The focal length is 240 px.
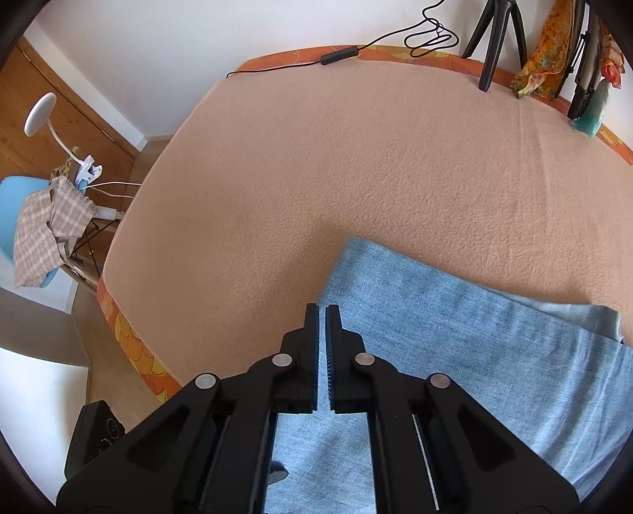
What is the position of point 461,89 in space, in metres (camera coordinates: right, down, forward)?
(0.194, -0.221, 0.236)

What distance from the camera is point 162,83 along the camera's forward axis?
1.956 feet

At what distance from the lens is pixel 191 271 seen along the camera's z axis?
0.251 metres

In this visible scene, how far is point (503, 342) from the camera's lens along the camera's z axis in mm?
132

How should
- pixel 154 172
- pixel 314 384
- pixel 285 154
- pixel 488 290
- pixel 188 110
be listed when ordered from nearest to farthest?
pixel 314 384 < pixel 488 290 < pixel 285 154 < pixel 154 172 < pixel 188 110

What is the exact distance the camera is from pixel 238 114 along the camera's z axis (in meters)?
0.339

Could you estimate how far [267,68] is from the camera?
38.5cm

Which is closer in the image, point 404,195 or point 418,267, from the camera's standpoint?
point 418,267

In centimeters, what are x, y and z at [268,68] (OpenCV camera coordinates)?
(-10.1, -37.0, 38.4)

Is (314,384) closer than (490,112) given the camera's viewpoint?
Yes

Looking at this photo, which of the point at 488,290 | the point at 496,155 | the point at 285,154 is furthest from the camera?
the point at 285,154

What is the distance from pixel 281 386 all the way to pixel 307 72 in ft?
1.431

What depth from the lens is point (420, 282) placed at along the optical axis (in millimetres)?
166

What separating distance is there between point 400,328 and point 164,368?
0.844 feet

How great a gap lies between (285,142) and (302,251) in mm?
148

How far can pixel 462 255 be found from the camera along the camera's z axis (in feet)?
0.580

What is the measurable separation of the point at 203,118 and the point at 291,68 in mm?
192

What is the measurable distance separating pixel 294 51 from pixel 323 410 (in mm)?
588

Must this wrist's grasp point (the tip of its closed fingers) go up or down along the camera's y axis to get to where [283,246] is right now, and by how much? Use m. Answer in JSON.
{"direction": "up", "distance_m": 0.042}

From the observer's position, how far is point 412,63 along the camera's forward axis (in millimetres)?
277

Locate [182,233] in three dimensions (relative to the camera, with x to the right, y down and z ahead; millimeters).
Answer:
(-173, -23, 277)

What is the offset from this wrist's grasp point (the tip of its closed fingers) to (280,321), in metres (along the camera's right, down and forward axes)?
(-0.034, 0.024, 0.073)

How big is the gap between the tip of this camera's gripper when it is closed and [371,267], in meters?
0.067

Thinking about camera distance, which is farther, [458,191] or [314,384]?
[458,191]

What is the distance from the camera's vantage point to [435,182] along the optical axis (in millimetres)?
206

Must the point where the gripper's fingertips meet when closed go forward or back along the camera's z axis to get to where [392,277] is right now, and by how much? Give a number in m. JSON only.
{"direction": "forward", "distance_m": 0.044}

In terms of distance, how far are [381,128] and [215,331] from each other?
0.913 ft
